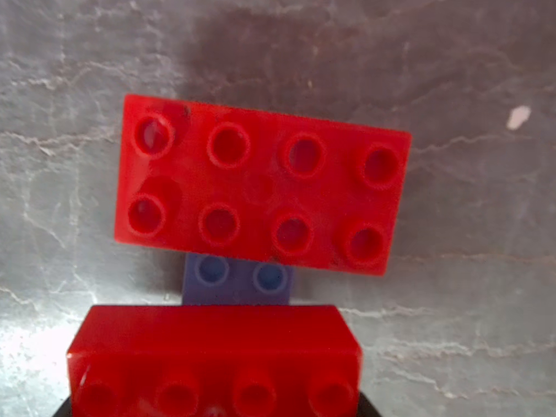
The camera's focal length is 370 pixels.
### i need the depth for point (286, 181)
About 0.081 metres from the camera.

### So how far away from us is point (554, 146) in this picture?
Estimated at 0.134 metres.

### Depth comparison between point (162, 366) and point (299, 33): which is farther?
That would be point (299, 33).

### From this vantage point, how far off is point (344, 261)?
Roughly 0.086 metres.

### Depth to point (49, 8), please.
Its depth is about 0.103 metres.

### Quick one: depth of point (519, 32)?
0.126 metres.

